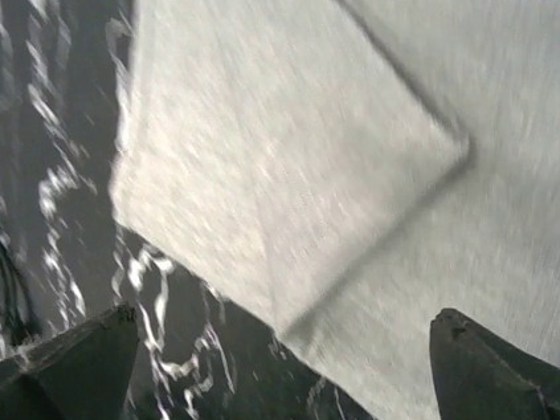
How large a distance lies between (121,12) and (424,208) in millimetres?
200

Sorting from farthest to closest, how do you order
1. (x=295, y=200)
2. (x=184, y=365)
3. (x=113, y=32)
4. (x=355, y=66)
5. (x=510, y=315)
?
(x=184, y=365) → (x=113, y=32) → (x=295, y=200) → (x=355, y=66) → (x=510, y=315)

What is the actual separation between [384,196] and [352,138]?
0.088ft

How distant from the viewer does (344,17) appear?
224mm

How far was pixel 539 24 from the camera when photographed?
0.178m

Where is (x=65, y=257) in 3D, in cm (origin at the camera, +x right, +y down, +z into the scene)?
(-15.8, 3.6, 43.1)

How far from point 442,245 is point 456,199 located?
0.019 m

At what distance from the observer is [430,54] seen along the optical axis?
204 mm

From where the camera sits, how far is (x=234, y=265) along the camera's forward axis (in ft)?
0.948

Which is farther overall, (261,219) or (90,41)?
(90,41)

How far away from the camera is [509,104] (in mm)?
189

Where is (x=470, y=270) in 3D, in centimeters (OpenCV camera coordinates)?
(7.2, 2.3, 21.1)

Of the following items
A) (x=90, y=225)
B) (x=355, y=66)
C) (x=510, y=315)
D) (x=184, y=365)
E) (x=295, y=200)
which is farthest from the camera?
(x=90, y=225)

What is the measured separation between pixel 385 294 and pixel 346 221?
0.035 m

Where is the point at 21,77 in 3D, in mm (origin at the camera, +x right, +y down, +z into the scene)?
(-176, -90, 407)

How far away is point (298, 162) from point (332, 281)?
0.055 meters

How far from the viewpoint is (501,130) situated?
0.632ft

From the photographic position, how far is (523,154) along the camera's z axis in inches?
7.45

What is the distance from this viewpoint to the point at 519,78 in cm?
18.6

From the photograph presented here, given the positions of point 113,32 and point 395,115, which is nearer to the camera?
point 395,115

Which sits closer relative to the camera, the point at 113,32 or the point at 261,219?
the point at 261,219

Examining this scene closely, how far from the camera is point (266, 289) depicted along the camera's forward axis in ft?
0.921

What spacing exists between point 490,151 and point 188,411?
266mm
